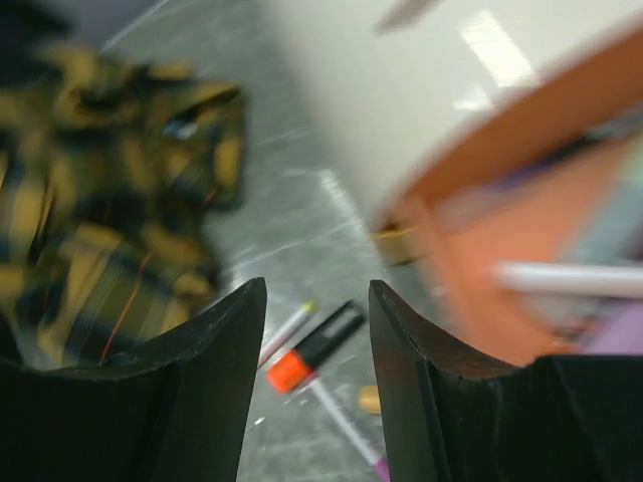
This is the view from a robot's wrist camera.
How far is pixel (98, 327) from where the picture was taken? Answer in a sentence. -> Along the camera's viewing axis, pixel (98, 327) is 38.1 cm out.
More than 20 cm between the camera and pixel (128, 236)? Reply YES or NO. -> YES
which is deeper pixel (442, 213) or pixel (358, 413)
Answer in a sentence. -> Seen from the camera, of pixel (442, 213) and pixel (358, 413) the further one is pixel (358, 413).
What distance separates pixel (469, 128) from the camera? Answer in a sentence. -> The distance from the camera to pixel (469, 128) comes out to 14.9 cm.
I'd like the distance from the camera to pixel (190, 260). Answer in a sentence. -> From the viewpoint of this photo, pixel (190, 260) is 39.1 cm away.
